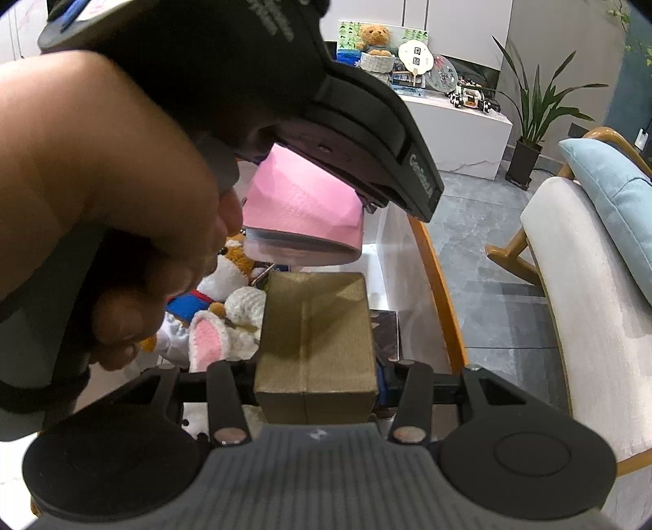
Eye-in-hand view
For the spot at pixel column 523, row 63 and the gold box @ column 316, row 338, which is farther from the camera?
The spot at pixel column 523, row 63
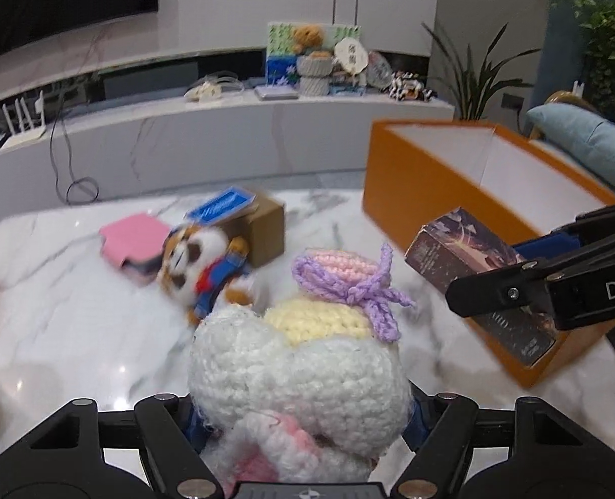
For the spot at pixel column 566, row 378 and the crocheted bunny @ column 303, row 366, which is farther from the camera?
The spot at pixel column 566, row 378
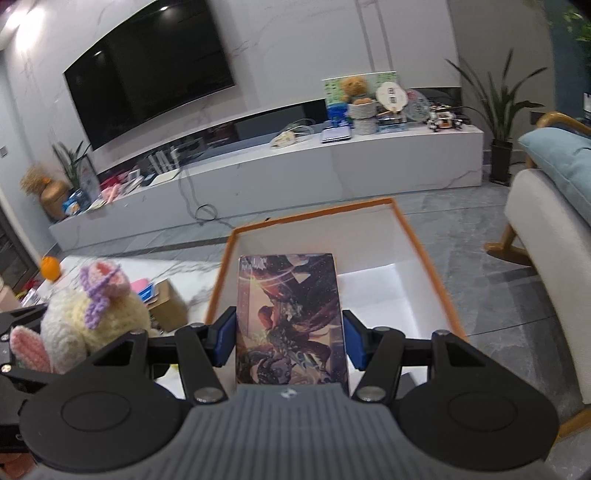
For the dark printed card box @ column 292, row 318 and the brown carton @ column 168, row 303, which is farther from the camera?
The brown carton
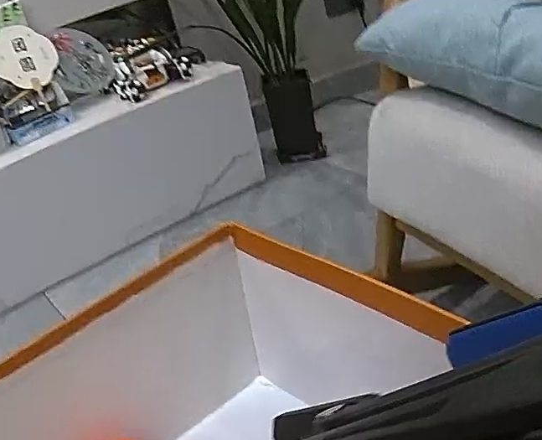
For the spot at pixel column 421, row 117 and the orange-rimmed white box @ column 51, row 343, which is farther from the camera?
The spot at pixel column 421, row 117
